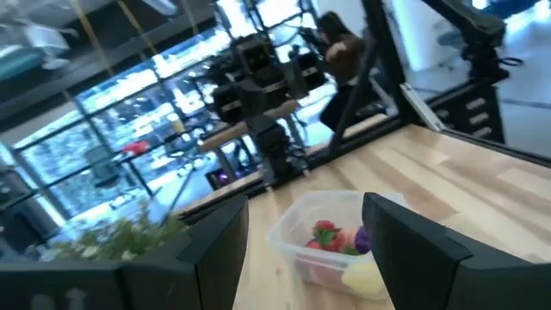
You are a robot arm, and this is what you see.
**Question:** How far should the end effector advance along its axis to be level with the box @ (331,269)? A rough figure will do. Don't use digits.
**Answer:** Seven inches

**Question:** Seen from my wrist camera, is the box above or below my line, and how far? A rough figure will do. Don't use digits.
**Answer:** Down by seven inches

**Question:** Side offset from my fingertips to the box? A rough figure will do. Don't use digits.
**Answer:** Right by two inches

